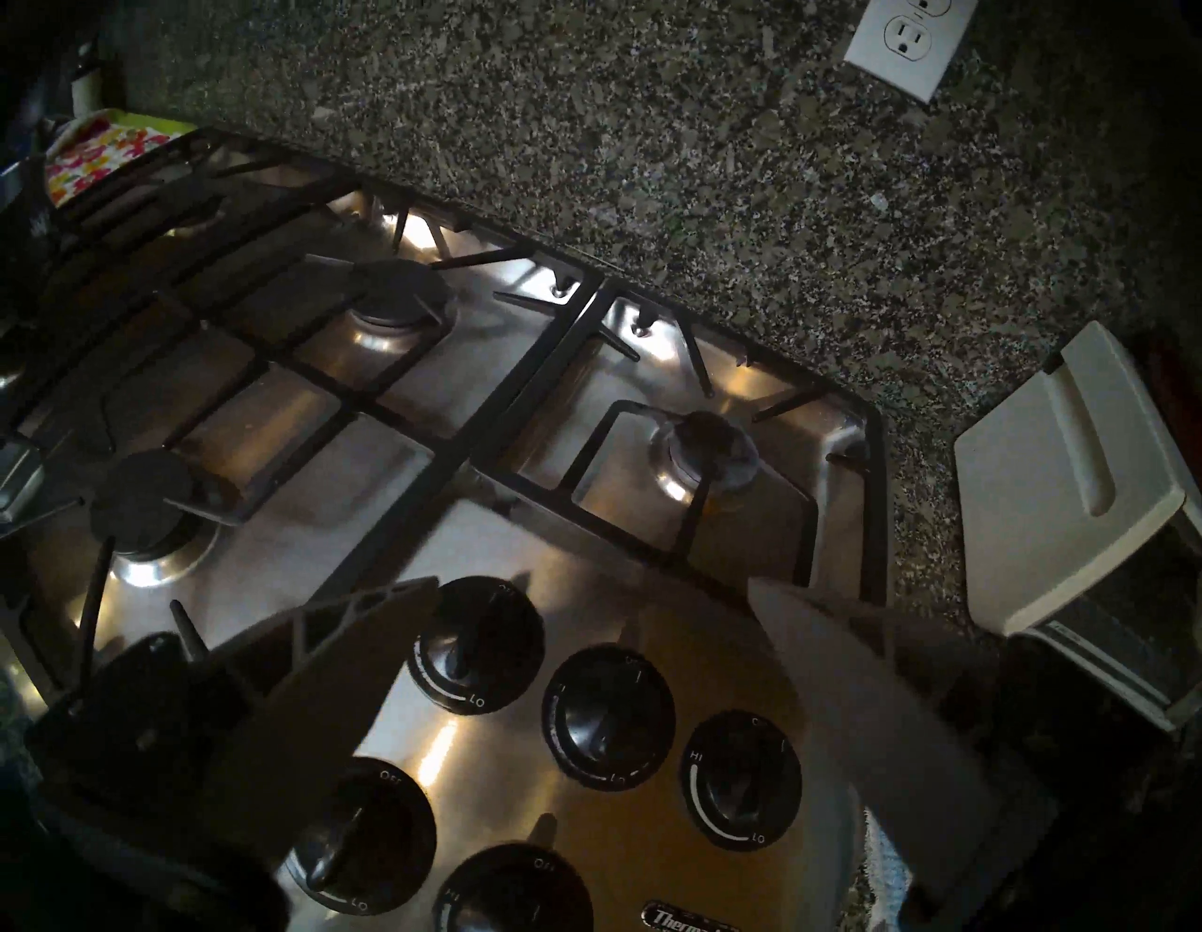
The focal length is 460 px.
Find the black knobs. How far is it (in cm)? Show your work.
Position in the image: (606, 714)
Endpoints: (576, 653), (641, 783)
Size in the image = √((641 - 576)² + (783 - 653)²) = 145 px
True size ≈ 6.9 cm
Depth = focal length × true size / size in the image = 460 × 6.9 / 145 = 21.9 cm
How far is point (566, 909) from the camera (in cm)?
16.0
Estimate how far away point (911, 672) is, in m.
0.066
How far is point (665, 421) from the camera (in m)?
0.323
